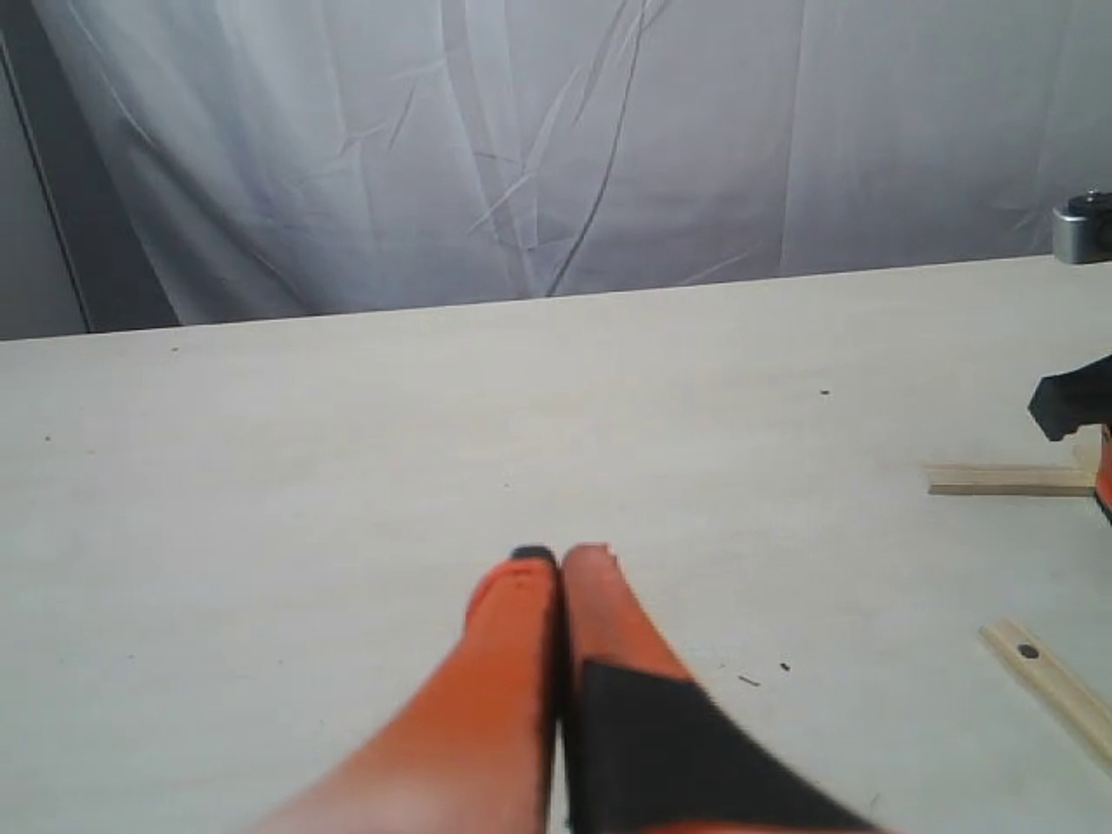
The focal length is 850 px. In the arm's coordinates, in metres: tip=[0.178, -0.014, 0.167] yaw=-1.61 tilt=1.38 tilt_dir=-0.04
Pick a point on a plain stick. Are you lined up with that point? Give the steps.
Plain stick: at (1012, 478)
Going straight down, the gripper lands: below the picture
Error right in the picture ≈ 0.241 m
Error up in the picture ≈ 0.277 m
Picture right, in the arm's axes = (cos(yaw), sin(yaw)) = (cos(-1.61), sin(-1.61)) = (-0.039, -0.999)
Picture up, in the arm's axes = (-sin(yaw), cos(yaw)) = (0.999, -0.039)
Move = error right · picture right + error up · picture up = 0.241 · (-0.039, -0.999) + 0.277 · (0.999, -0.039) = (0.267, -0.252) m
Goal = tip + move = (0.178, -0.014) + (0.267, -0.252) = (0.445, -0.266) m
Distance to move = √(0.267² + (-0.252)²) = 0.367 m
Lined up (within 0.02 m)? 0.367 ≥ 0.02, so no
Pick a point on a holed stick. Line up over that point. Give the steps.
Holed stick: at (1052, 681)
Going straight down, the gripper lands: below the picture
Error right in the picture ≈ 0.195 m
Error up in the picture ≈ 0.143 m
Picture right, in the arm's axes = (cos(yaw), sin(yaw)) = (cos(-1.61), sin(-1.61)) = (-0.039, -0.999)
Picture up, in the arm's axes = (-sin(yaw), cos(yaw)) = (0.999, -0.039)
Move = error right · picture right + error up · picture up = 0.195 · (-0.039, -0.999) + 0.143 · (0.999, -0.039) = (0.135, -0.200) m
Goal = tip + move = (0.178, -0.014) + (0.135, -0.200) = (0.313, -0.214) m
Distance to move = √(0.135² + (-0.200)²) = 0.241 m
Lined up to begin with (within 0.02 m)? 0.241 ≥ 0.02, so no
